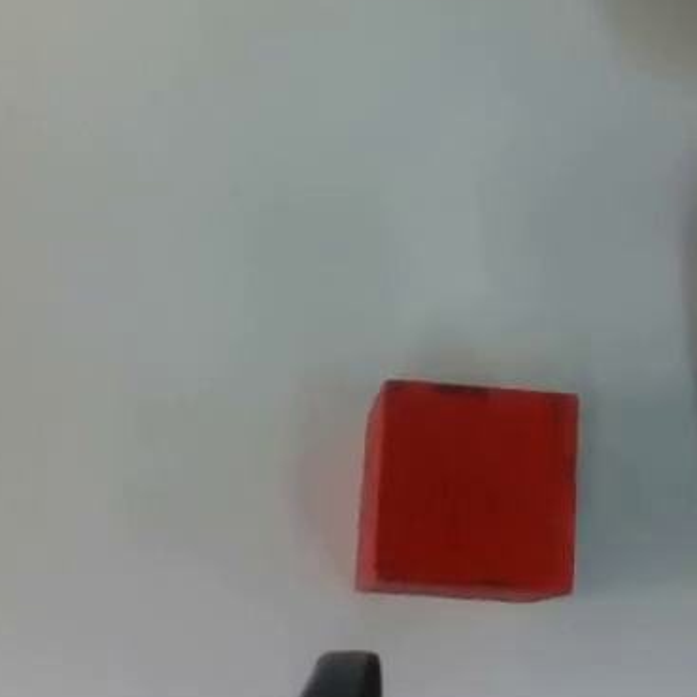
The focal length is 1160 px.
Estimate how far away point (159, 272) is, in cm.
32.9
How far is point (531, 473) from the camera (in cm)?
27.9
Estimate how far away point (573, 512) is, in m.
0.280
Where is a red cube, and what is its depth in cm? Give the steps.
Location: (471, 467)
Opposite edges: (463, 595), (477, 388)
Span in pixels = sqrt((477 - 463)^2 + (595 - 388)^2) = 207 px
Actual span: about 5.0 cm
Distance from the camera = focal length * actual span / span in pixels = 1160 * 5.0 / 207 = 28.0 cm
